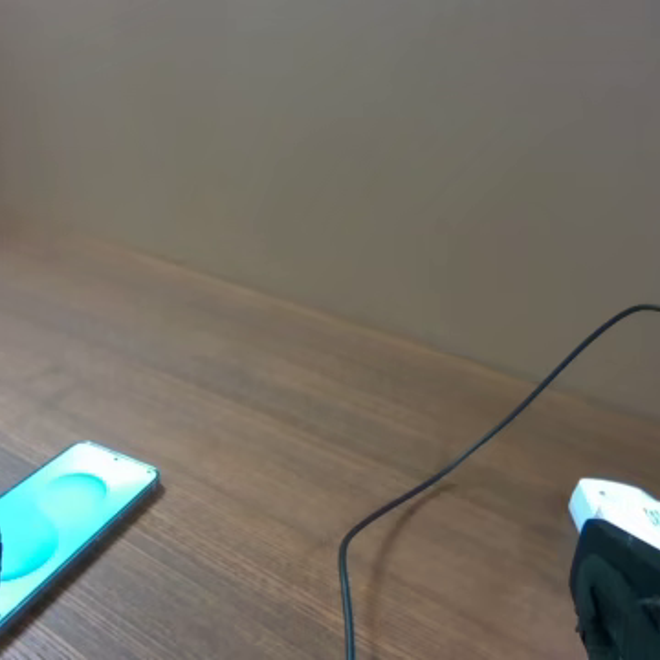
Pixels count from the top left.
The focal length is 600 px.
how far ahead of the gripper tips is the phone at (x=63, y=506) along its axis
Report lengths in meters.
0.20 m.

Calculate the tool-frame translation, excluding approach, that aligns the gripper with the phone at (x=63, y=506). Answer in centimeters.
Left: 13 cm, down: 17 cm.

